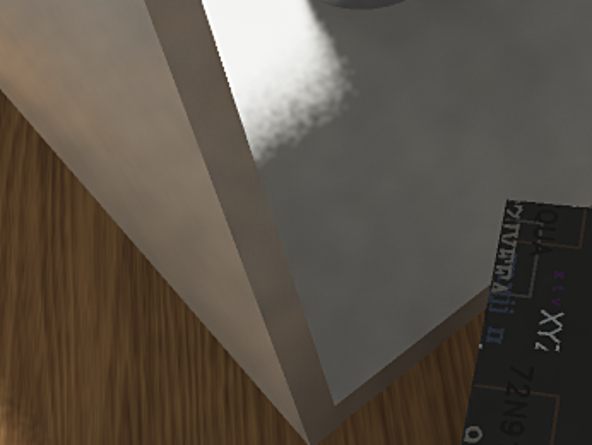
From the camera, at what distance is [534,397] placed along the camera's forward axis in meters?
0.37

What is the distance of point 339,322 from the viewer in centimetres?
47.0

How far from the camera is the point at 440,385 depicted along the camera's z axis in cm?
46.4

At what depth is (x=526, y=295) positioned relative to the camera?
0.39 metres

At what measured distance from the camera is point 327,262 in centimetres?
48.5

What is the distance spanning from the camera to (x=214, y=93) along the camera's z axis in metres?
0.32

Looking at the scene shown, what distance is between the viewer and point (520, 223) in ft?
1.32
